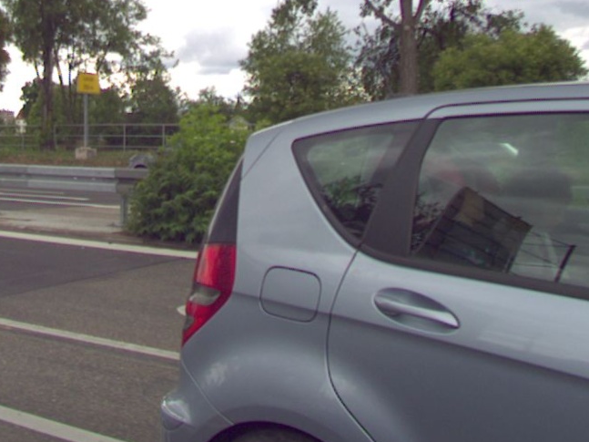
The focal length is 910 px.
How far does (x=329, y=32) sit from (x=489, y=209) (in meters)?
38.6

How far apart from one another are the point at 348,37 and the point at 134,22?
10.4 m

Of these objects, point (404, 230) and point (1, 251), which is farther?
point (1, 251)

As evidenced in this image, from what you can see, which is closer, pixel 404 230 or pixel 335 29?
pixel 404 230

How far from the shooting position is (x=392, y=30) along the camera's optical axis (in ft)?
128

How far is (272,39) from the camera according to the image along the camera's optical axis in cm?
4358

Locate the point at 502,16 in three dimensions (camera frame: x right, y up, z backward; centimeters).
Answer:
(823, 809, -3873)

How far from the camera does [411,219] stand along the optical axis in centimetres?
410

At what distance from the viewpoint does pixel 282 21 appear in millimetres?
36406

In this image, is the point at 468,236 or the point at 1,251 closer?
the point at 468,236

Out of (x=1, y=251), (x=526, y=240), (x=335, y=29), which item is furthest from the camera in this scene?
(x=335, y=29)

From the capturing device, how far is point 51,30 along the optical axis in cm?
3603

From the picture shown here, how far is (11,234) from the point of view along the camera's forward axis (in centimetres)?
1148

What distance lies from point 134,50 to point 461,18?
15090 millimetres

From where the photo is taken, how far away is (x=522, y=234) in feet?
12.4

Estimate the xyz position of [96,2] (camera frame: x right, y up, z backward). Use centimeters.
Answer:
(-844, 915, -3815)

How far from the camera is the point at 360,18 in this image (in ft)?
123

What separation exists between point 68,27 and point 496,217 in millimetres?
34266

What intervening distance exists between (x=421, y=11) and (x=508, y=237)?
35.4m

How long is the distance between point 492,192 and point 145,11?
42.5 meters

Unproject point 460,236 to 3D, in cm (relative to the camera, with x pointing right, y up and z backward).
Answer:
(66, -5, -401)

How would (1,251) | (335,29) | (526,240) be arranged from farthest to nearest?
(335,29), (1,251), (526,240)

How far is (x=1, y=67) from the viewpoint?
48538mm
